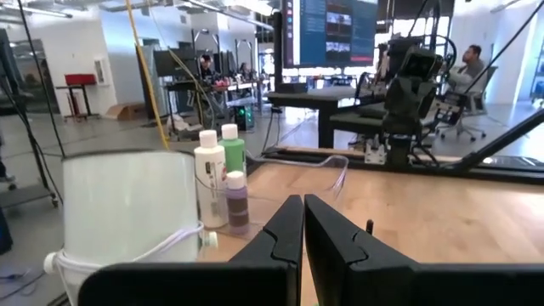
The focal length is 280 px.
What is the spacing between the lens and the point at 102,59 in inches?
197.97

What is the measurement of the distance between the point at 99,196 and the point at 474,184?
728mm

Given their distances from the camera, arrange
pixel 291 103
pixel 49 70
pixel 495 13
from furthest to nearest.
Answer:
1. pixel 49 70
2. pixel 495 13
3. pixel 291 103

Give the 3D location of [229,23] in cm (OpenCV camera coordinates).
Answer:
(-82.2, -245.9, 508.9)

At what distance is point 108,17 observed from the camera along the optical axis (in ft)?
16.030

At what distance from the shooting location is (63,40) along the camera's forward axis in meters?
4.939

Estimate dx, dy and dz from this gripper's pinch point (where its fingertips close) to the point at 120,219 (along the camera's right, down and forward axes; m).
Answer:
(-0.120, 0.027, 0.086)

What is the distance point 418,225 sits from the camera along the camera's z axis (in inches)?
18.45

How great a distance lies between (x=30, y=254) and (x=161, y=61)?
306.4 cm

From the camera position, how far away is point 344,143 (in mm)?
1225

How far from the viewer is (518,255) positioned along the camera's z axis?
387mm

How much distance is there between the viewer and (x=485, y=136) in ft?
12.112

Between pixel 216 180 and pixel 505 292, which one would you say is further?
pixel 216 180

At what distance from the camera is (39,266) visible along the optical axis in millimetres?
1551

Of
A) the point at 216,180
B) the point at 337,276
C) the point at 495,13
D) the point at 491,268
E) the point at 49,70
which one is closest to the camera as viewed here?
the point at 491,268

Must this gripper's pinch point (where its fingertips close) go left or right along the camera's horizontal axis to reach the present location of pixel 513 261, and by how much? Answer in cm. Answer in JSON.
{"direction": "right", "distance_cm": 32.1}

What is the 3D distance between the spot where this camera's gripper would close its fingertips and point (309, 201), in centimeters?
1.3

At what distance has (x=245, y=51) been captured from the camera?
5.064 meters

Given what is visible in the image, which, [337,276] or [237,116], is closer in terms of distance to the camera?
[337,276]

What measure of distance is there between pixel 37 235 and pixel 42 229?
79 millimetres

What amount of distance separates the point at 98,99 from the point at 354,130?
5712mm

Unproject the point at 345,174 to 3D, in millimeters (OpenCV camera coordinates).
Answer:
(181, 48, 699)

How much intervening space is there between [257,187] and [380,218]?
0.272 m

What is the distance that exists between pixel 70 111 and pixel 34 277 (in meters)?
4.931

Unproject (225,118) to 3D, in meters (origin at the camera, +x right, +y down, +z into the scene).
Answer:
(-0.831, -0.636, 4.721)

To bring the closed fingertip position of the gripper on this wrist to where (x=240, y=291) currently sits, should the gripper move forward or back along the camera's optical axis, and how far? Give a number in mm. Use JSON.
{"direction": "back", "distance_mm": 73}

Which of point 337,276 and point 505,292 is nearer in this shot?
point 505,292
